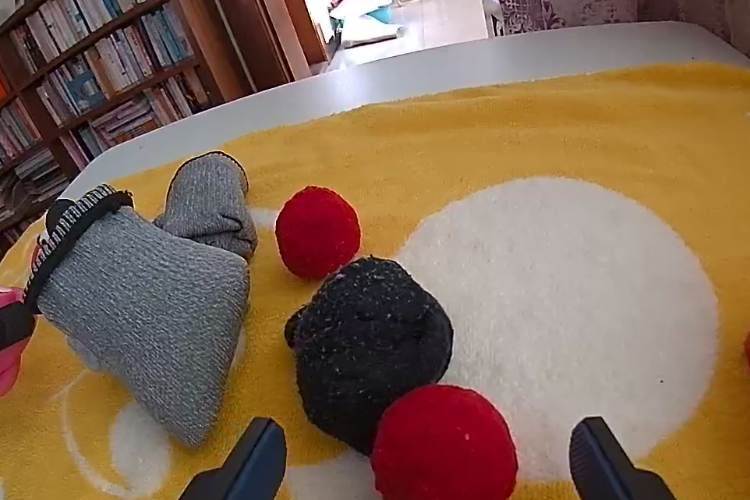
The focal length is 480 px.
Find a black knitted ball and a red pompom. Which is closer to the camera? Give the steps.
Black knitted ball: pixel (373, 338), depth: about 13.4 cm
Red pompom: pixel (442, 457), depth: about 11.1 cm
Depths: 11.1 < 13.4
Closer to the camera: red pompom
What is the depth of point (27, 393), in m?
0.215
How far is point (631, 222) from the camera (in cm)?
19.9
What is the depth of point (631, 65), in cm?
32.5
